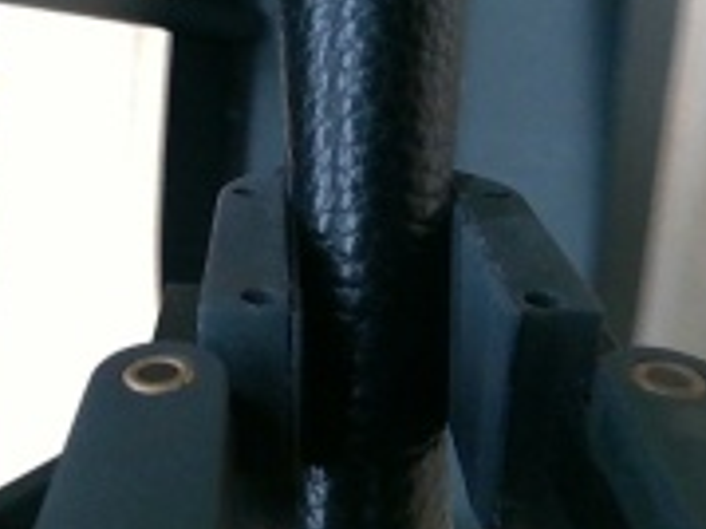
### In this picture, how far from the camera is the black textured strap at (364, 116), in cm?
around 9.1 centimetres

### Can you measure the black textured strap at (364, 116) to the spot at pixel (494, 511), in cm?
around 4.1 centimetres

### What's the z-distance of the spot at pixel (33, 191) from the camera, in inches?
around 16.3 inches

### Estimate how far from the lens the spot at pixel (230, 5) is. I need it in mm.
around 278 millimetres

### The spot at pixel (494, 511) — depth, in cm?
around 8.4 centimetres

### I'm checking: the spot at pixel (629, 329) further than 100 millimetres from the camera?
yep

